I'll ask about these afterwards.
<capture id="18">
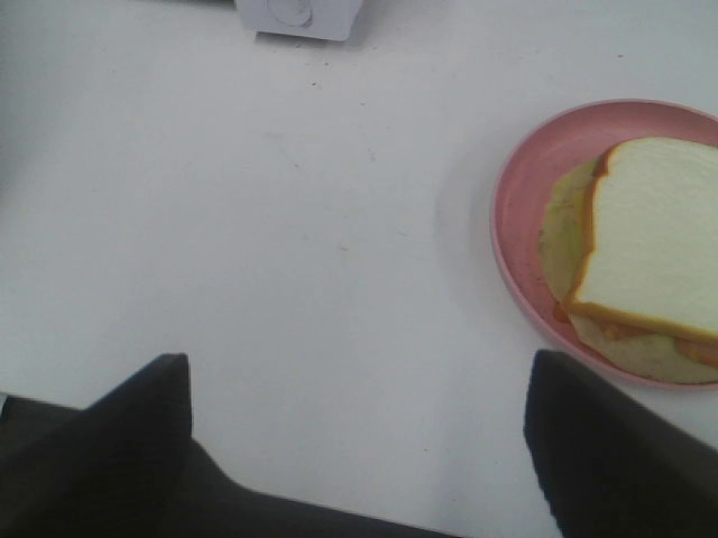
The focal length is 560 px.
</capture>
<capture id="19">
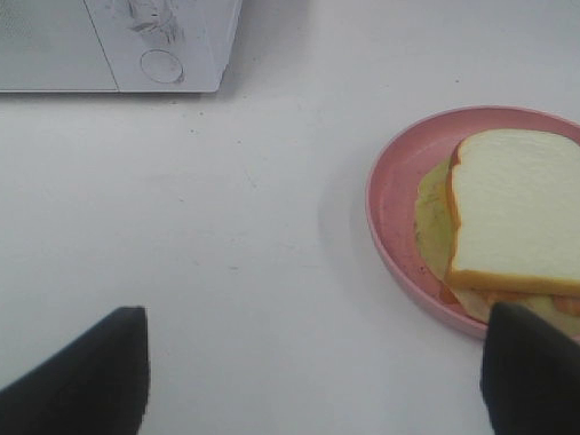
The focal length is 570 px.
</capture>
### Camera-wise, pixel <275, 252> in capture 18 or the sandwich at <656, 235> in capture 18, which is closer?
the sandwich at <656, 235> in capture 18

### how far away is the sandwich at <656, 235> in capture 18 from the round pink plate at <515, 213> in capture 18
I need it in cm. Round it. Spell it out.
nine centimetres

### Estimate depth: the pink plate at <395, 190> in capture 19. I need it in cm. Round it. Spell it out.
forty-five centimetres

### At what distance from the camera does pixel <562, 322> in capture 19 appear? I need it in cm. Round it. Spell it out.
thirty-six centimetres

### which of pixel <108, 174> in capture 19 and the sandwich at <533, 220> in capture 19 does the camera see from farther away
pixel <108, 174> in capture 19

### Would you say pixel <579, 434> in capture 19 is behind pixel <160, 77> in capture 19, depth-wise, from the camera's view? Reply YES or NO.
NO

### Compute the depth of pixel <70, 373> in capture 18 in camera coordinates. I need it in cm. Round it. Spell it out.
thirty-eight centimetres

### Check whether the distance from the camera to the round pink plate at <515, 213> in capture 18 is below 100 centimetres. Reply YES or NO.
YES

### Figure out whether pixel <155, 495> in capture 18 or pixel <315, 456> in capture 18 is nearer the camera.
pixel <155, 495> in capture 18

